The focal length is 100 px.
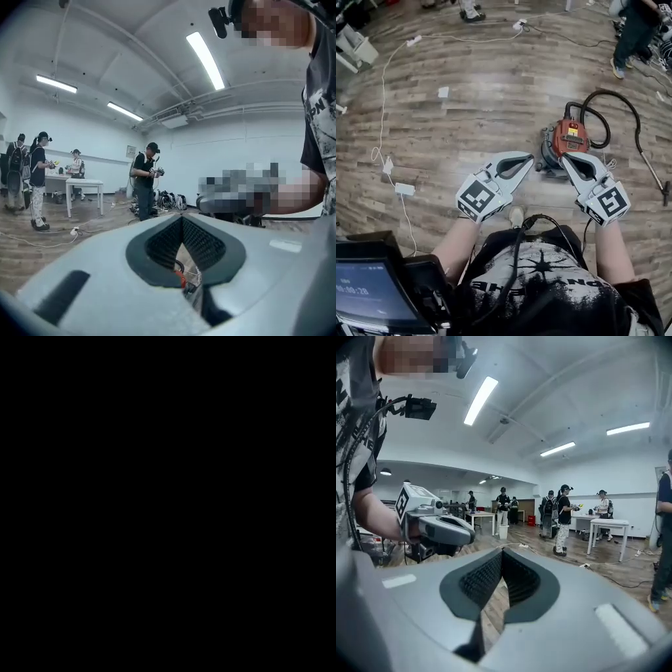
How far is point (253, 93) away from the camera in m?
1.758

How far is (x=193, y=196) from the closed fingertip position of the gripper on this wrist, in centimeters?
316.8

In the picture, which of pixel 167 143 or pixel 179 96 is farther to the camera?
pixel 167 143

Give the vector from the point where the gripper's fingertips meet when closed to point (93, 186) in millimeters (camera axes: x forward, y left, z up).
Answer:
(1924, 1721, -379)

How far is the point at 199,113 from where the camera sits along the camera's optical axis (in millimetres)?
2542

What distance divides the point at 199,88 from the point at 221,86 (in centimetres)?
105.8

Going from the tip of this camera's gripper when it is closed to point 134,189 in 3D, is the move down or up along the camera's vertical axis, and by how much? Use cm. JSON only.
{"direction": "down", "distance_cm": 32.9}

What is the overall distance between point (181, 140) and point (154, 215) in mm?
2689

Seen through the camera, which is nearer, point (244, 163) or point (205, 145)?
point (244, 163)

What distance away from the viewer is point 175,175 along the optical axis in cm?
360.0

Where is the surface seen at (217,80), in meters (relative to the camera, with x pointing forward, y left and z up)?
(1.336, -0.878, 1.643)

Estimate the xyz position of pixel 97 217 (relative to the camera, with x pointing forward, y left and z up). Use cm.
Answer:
(190.7, 160.4, -109.3)

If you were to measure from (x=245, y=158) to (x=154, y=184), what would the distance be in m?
3.464

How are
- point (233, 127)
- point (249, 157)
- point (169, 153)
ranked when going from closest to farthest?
point (249, 157) < point (233, 127) < point (169, 153)

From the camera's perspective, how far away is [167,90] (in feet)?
8.236

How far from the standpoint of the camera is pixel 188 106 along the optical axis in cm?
278.2

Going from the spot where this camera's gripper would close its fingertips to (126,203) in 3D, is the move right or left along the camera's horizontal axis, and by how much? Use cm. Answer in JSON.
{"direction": "left", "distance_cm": 139.7}

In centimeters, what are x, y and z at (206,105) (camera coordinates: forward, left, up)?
(269.4, -118.5, 201.0)

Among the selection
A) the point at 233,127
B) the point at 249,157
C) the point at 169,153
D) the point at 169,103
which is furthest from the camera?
the point at 169,153

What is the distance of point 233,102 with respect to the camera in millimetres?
2171

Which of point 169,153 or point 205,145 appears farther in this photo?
point 169,153

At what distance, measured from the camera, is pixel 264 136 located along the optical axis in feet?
6.087

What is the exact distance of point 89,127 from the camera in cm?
312.7

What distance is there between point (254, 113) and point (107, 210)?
16.064ft

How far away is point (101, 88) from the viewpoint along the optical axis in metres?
2.225

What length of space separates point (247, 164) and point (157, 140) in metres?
3.707

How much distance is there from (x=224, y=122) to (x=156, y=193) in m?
3.478
